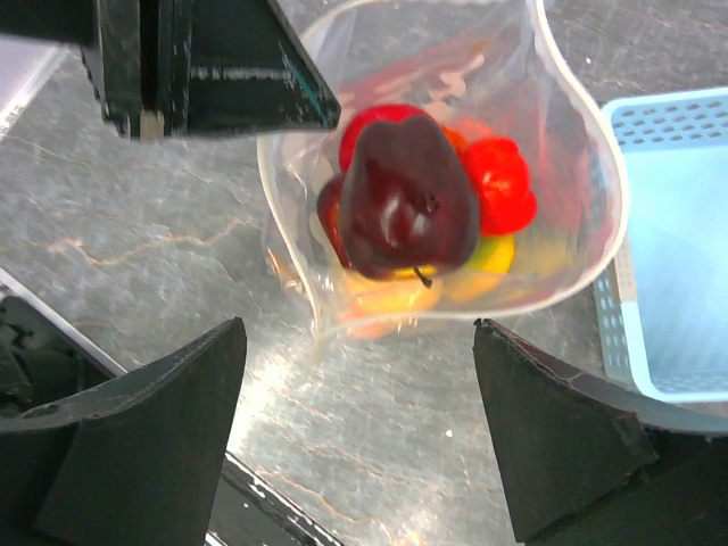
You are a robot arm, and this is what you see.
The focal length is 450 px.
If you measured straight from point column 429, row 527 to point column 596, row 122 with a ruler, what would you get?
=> The distance of point column 429, row 527 from point column 596, row 122 is about 0.327 meters.
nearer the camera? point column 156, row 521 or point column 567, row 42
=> When point column 156, row 521 and point column 567, row 42 are compared by distance to the camera, the closer is point column 156, row 521.
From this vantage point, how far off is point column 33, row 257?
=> Point column 33, row 257 sits 0.434 meters from the camera.
